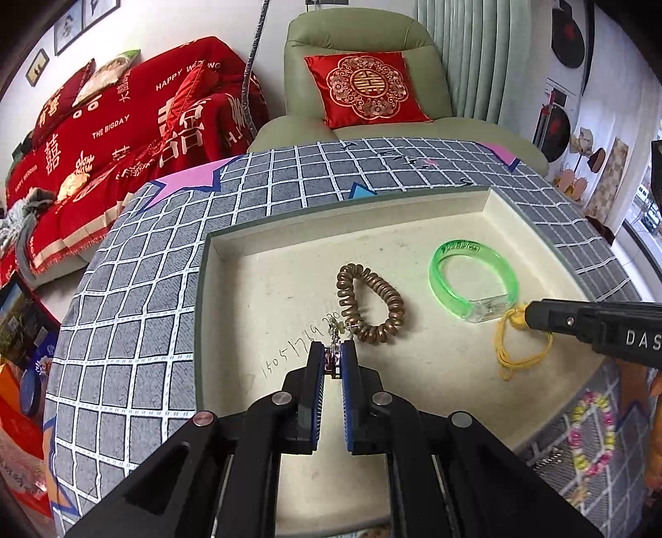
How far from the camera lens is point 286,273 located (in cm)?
19.9

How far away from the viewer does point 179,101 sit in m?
0.634

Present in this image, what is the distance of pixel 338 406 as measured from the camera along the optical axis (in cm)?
13.5

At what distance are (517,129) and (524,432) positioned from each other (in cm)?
122.6

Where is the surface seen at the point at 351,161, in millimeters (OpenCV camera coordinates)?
(25, -171, 329)

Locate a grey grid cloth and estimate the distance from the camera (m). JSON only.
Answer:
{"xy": [137, 289], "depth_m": 0.199}

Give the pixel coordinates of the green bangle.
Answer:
[474,284]

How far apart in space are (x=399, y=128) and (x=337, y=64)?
0.373 m

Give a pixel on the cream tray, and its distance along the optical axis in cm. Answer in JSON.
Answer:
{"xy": [488, 198], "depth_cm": 23.4}

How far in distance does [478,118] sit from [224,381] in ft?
4.398

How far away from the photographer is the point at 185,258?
22.3 centimetres

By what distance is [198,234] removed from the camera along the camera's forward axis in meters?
0.246

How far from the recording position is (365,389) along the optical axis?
0.286 feet

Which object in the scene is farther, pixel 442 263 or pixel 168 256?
pixel 168 256

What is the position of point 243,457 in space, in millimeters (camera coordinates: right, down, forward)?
(-23, 44, 51)

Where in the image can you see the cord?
(522, 345)

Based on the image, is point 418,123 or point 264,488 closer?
point 264,488

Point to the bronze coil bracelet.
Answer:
[370,303]

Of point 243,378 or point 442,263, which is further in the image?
point 442,263

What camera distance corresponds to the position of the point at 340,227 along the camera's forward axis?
218 millimetres

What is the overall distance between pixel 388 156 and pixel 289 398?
358 mm

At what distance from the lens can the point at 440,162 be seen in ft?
1.107

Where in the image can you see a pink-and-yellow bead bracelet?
(591,434)
